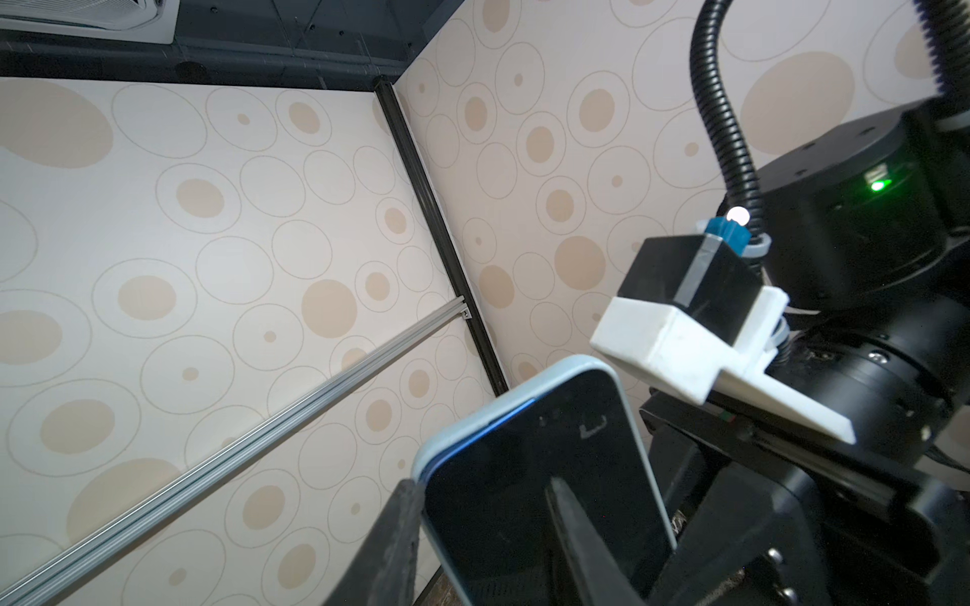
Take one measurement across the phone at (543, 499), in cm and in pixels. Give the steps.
Physical span ≈ 7.8 cm
Edges: (430, 540), (648, 462)
Span in the image = √((648 - 430)² + (540 - 462)²) = 232 px
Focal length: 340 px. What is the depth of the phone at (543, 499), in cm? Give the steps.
Depth = focal length · physical span / span in the image = 340 · 7.8 / 232 = 11.4 cm
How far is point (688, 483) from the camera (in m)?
0.14
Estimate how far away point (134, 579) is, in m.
0.43
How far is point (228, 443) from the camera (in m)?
0.51
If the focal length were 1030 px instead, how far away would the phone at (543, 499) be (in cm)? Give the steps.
Depth = focal length · physical span / span in the image = 1030 · 7.8 / 232 = 34.6 cm
